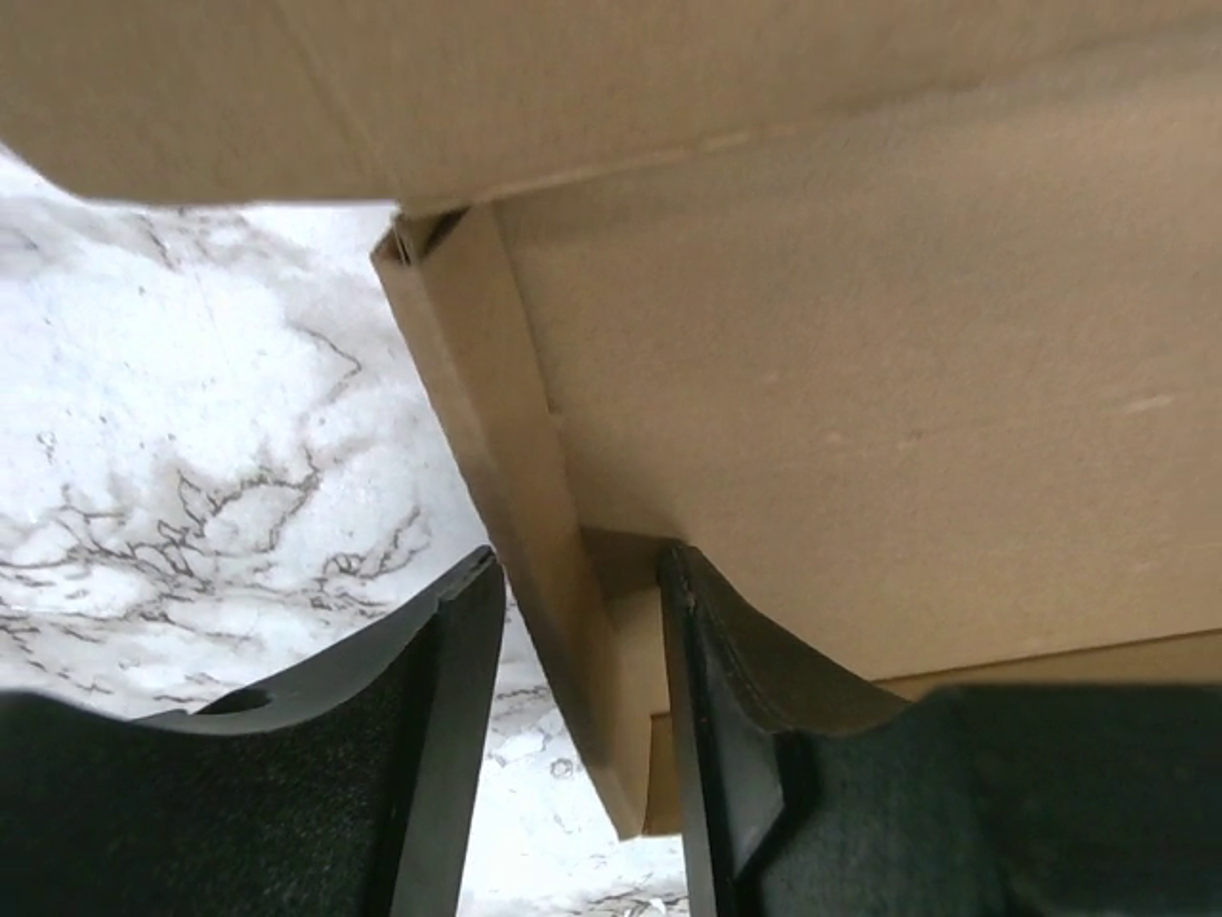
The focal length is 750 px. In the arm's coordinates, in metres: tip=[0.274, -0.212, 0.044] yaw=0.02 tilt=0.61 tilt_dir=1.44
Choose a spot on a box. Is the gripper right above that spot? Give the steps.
Box: pixel (829, 295)
Where the gripper would land: (581, 561)
Gap right in the picture ≈ 0.040 m
Gap up in the picture ≈ 0.052 m
Picture right, in the arm's axes = (cos(yaw), sin(yaw)) = (cos(0.02), sin(0.02)) = (1.000, 0.020)
Picture up, in the arm's axes = (-sin(yaw), cos(yaw)) = (-0.020, 1.000)
Move = gap right · picture right + gap up · picture up = 0.040 · (1.000, 0.020) + 0.052 · (-0.020, 1.000) = (0.039, 0.053) m
Goal = tip + move = (0.274, -0.212) + (0.039, 0.053) = (0.313, -0.159) m
Distance to move = √(0.039² + 0.053²) = 0.066 m
Lined up (within 0.02 m)? 0.066 ≥ 0.02, so no
